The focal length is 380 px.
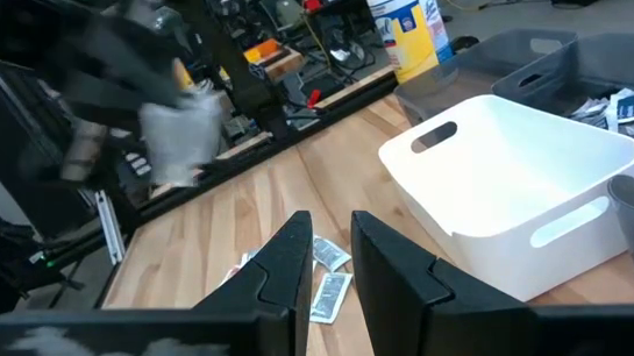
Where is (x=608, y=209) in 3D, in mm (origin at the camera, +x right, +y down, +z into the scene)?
(195, 21, 258)

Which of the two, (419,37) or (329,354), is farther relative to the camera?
(419,37)

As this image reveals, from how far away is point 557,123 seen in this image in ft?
1.059

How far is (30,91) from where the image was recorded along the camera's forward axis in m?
0.642

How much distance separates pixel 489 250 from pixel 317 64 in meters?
3.406

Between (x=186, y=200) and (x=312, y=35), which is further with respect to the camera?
(x=312, y=35)

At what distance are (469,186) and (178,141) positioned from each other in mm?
320

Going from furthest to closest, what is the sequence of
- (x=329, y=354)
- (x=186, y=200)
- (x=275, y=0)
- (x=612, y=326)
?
(x=275, y=0), (x=186, y=200), (x=329, y=354), (x=612, y=326)

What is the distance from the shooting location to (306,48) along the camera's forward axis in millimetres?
3659

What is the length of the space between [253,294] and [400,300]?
0.092 ft

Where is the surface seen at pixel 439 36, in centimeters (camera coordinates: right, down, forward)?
(20.8, -24.2, 64.9)

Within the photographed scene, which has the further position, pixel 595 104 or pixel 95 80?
pixel 595 104

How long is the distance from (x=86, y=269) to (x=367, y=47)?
340.9 centimetres

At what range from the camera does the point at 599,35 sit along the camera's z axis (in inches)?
16.22

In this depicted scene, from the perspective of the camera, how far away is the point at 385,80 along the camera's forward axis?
82.7 cm

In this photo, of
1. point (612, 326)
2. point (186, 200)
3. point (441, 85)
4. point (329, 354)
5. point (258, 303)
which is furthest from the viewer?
point (186, 200)

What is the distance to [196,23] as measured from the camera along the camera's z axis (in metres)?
0.600

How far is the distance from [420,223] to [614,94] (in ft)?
0.765

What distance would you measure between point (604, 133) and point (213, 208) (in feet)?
1.916

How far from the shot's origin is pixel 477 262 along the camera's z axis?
27.4 centimetres

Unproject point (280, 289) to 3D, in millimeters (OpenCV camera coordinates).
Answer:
(-6, 19, 65)

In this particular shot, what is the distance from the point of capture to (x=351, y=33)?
3.727 metres

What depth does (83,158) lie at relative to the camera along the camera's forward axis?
0.259m
